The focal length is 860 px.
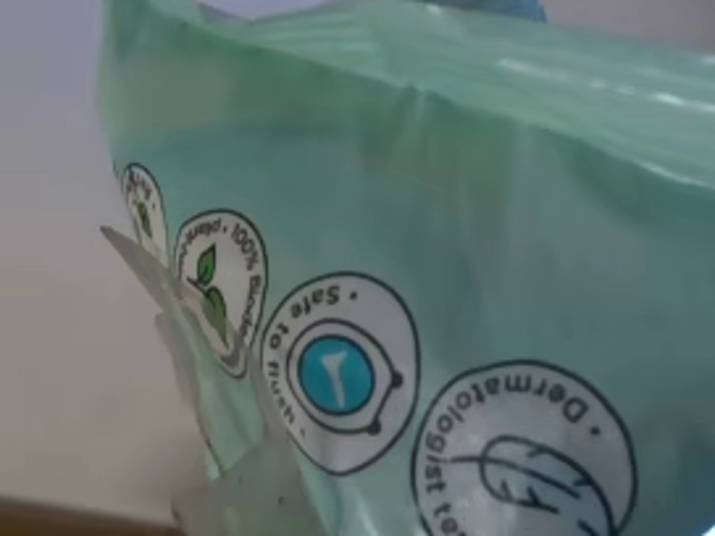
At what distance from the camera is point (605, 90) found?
0.239 feet

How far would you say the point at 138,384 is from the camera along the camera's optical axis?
0.467m

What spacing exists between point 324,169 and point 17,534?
851 millimetres

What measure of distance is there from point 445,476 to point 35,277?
1.029 feet

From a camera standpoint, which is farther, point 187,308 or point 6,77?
point 6,77

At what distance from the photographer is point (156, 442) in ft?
1.897

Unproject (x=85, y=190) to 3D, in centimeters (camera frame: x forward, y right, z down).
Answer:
(28.5, -9.0, -2.5)

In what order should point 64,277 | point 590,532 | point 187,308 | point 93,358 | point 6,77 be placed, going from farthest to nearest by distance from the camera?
point 93,358
point 64,277
point 6,77
point 187,308
point 590,532

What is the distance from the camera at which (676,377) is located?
0.065 m

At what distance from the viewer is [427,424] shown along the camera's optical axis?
0.072m

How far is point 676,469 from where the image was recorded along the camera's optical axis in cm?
6.4

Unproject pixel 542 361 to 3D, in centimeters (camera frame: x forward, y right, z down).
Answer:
(6.8, 1.5, 0.8)

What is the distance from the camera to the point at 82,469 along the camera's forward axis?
67.5 cm

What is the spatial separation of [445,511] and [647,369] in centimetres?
2.0

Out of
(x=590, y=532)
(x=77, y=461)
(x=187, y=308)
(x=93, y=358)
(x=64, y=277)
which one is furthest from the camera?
(x=77, y=461)

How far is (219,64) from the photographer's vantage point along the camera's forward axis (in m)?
0.098

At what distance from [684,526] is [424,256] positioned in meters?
0.031

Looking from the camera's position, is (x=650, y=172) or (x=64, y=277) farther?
(x=64, y=277)

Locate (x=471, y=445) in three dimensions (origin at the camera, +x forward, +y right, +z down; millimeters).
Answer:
(69, 9, 15)

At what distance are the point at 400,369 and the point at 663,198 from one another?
2.6 cm

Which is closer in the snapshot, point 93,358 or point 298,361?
point 298,361

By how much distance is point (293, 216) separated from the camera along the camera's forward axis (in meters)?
0.085

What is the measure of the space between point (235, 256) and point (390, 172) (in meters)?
0.020
